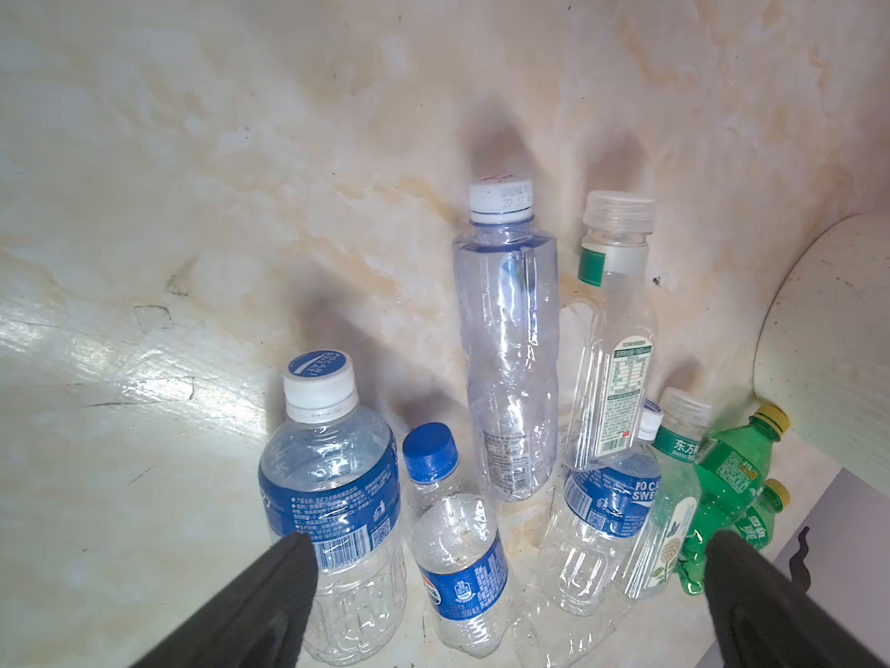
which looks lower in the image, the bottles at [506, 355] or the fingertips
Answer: The fingertips
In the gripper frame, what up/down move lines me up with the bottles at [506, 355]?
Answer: 2.3 cm down
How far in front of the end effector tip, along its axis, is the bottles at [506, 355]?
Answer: Approx. 12.4 cm
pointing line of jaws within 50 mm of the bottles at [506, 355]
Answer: Yes
